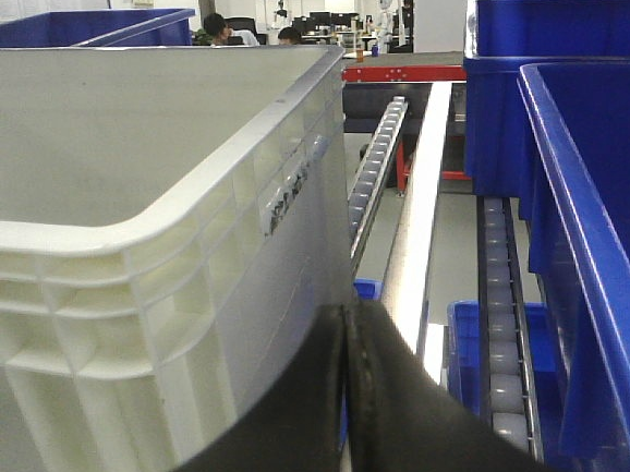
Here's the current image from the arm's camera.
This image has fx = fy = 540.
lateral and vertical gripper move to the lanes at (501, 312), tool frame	14 cm to the right, 19 cm down.
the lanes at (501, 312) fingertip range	39 cm.
